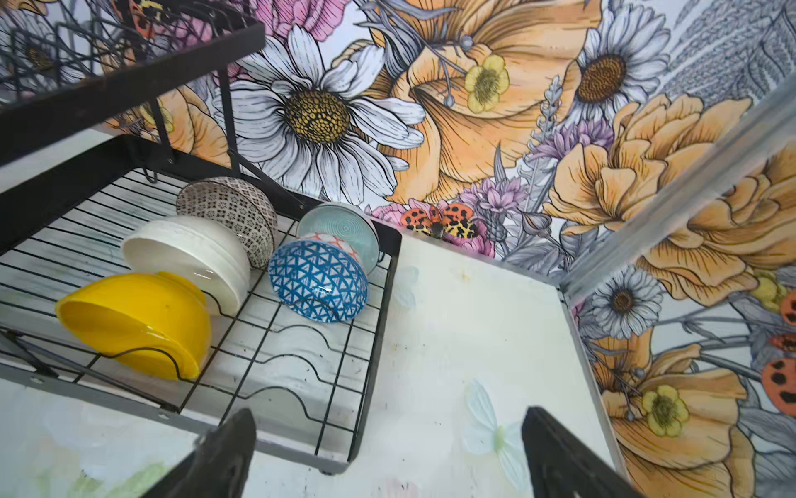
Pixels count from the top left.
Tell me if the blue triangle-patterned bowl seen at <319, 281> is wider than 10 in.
Nope.
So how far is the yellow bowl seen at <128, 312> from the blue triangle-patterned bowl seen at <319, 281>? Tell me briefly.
About 6.4 in, straight-line.
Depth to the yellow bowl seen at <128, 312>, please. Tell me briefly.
Roughly 8.1 in.
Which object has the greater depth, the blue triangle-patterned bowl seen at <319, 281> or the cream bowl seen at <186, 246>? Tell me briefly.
The blue triangle-patterned bowl is the more distant one.
